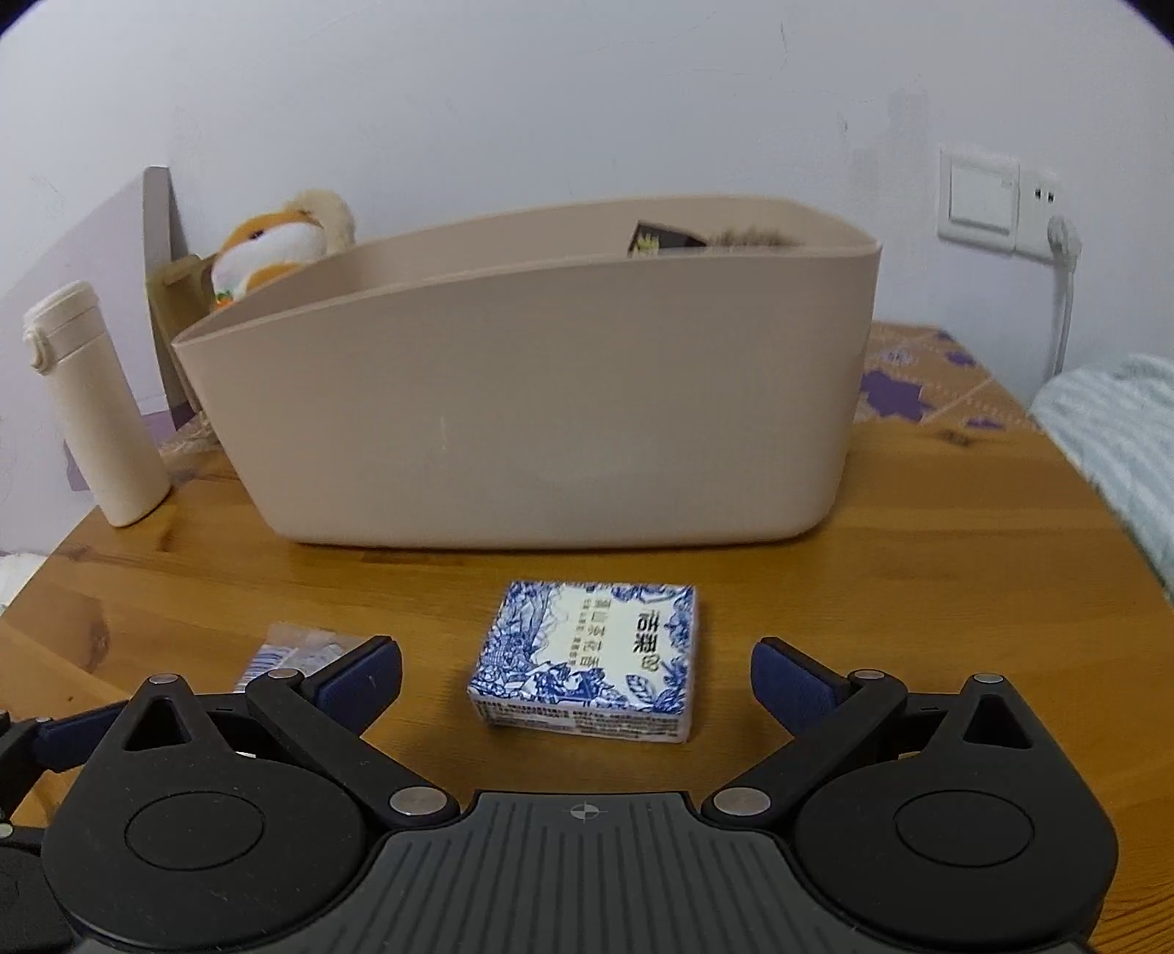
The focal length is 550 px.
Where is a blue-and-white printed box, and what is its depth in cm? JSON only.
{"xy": [587, 660], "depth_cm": 15.4}
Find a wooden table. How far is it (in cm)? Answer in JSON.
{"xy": [916, 551], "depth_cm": 20.0}
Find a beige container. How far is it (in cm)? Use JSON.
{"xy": [529, 410], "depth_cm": 17.2}
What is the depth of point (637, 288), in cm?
14.1
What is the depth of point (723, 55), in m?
0.311
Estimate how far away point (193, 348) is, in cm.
17.0
